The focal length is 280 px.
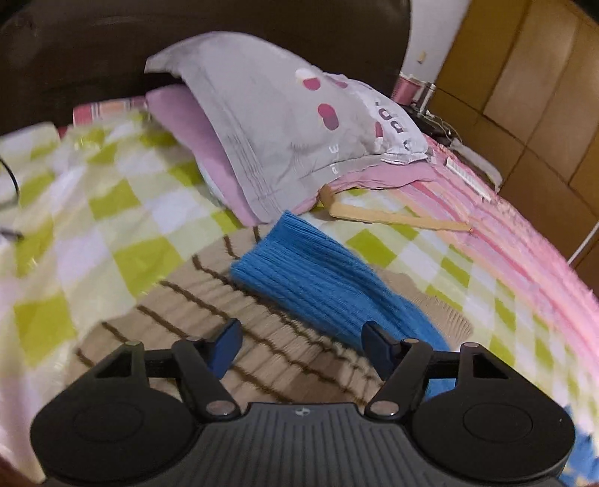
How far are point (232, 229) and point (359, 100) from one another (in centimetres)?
36.2

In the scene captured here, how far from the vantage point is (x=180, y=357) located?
82 mm

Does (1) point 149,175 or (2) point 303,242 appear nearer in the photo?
(2) point 303,242

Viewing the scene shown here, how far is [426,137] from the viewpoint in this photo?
1050 millimetres

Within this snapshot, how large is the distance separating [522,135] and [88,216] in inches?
91.33

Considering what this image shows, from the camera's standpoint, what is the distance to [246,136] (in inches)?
11.07

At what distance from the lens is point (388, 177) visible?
1.737 ft

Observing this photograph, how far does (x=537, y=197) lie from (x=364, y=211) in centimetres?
202.7

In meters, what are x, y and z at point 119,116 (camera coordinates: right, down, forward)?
(-0.312, -0.245, 0.356)

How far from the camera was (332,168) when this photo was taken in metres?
0.366

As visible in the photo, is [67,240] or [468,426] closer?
[468,426]

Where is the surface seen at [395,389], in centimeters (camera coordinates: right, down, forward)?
(2.5, 3.5, 6.7)

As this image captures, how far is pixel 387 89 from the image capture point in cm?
107.2

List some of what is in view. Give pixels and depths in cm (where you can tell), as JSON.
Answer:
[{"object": "grey dotted pillow", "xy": [284, 124], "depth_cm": 29.9}, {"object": "beige striped sweater", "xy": [209, 322], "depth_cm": 16.0}, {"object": "wooden hanger", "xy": [393, 217]}]

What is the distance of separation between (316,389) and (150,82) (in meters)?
0.567

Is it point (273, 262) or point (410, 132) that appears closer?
point (273, 262)

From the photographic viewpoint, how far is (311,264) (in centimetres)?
20.8

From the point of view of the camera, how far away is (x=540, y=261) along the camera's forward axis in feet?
2.023
